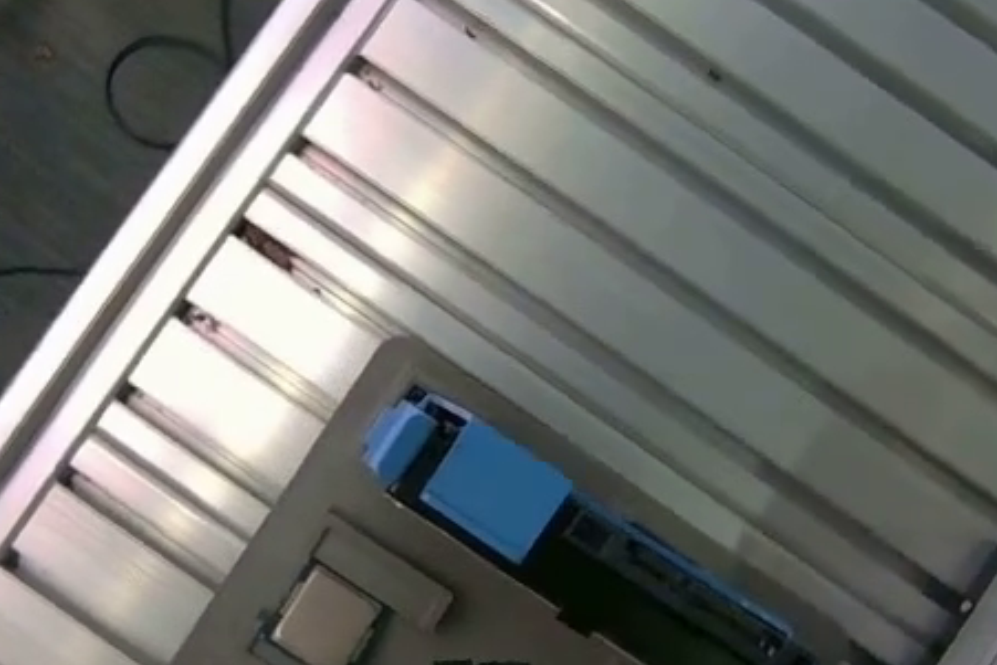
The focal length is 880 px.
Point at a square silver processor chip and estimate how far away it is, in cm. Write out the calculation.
Location: (326, 621)
Opposite edges: (300, 660), (349, 586)
Size in pixels = √((349 − 300)² + (660 − 586)²) = 89 px
Physical size ≈ 3.2 cm
Depth = focal length × physical size ÷ size in pixels = 880 × 3.2 ÷ 89 = 31.6 cm
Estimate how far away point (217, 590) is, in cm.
34.5
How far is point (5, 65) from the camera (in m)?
1.193
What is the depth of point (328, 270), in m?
0.352
